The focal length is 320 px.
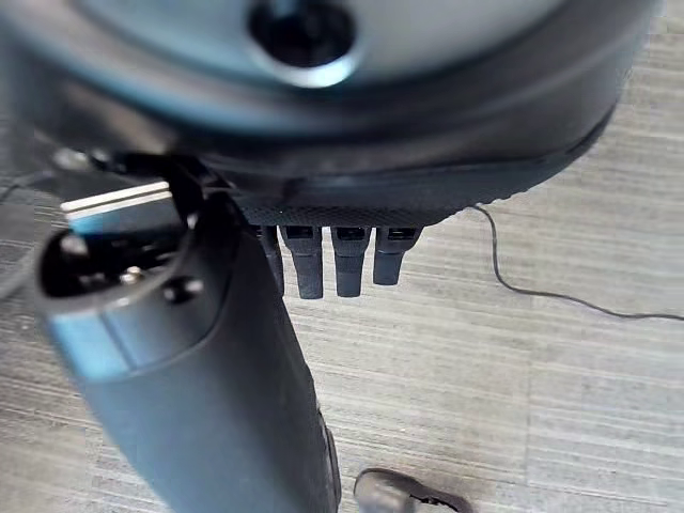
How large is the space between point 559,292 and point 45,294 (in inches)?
27.47

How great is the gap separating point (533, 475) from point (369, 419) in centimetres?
27.9

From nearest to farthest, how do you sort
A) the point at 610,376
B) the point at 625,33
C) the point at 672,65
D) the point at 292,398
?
the point at 625,33, the point at 292,398, the point at 610,376, the point at 672,65

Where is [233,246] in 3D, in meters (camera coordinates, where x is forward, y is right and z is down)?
(0.062, -0.021, -0.004)

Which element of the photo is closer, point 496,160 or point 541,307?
point 496,160

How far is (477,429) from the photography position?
1.819ft

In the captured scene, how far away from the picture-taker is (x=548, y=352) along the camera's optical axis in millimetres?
566

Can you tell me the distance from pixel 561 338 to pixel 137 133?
0.68 meters

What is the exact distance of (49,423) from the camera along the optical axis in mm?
643

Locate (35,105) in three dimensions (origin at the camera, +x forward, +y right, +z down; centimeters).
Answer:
(4.4, -4.2, -2.3)

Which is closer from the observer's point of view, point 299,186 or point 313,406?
point 299,186

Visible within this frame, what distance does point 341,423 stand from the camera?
58.4cm

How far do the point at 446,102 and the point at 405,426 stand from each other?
0.61m

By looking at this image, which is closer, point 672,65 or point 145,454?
point 145,454

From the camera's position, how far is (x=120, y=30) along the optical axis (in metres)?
0.04

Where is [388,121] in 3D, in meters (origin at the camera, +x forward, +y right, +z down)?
(0.051, 0.007, -0.023)

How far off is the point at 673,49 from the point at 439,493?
101.7cm

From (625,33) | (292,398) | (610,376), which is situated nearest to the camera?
(625,33)

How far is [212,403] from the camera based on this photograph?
2.30 inches

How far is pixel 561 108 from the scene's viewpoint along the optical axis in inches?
2.14

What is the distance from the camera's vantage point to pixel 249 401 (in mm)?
64

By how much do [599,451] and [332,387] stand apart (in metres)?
0.45

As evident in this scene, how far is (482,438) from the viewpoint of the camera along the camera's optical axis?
0.55 meters
